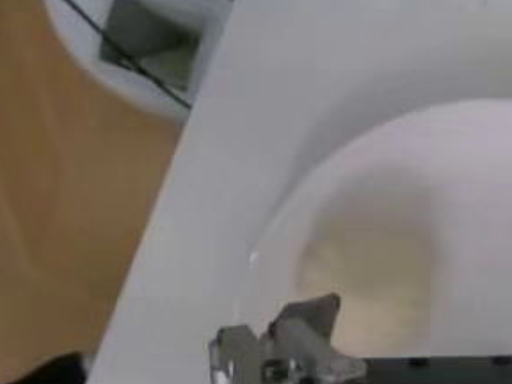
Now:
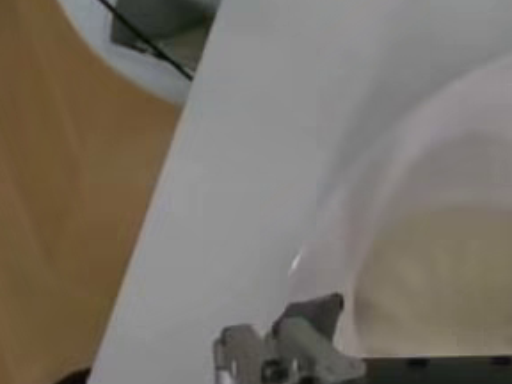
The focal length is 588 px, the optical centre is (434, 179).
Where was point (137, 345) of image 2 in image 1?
[138, 311]
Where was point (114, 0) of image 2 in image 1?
[102, 23]
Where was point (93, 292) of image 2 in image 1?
[73, 286]
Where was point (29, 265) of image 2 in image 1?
[12, 260]
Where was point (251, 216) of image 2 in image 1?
[222, 220]
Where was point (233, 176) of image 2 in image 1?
[210, 192]
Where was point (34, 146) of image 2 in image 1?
[20, 149]
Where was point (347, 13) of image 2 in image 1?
[294, 79]
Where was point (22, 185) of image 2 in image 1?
[7, 185]
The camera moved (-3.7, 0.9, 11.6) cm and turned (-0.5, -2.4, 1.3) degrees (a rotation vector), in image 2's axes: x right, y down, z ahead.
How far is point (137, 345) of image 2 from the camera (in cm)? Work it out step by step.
In image 1: (138, 311)
Lens distortion: small
Without the rotation = (138, 311) rotated by (0.5, 2.4, -1.3) degrees = (172, 309)
Disparity in y = 309 − 345 = -36 px
Pixels from centre = 309 − 179 = 130 px
Depth = (focal length × move down − pixels from centre × move ahead) ÷ disparity = (588 × 0.9 − 130 × 11.6) ÷ (-36) = (529.2 − 1508) ÷ (-36) = -978.8 ÷ (-36) = 27.2 cm
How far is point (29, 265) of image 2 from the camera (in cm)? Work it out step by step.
In image 1: (12, 260)
Lens distortion: too large to triangulate
Depth by eye ≈ 112.4 cm
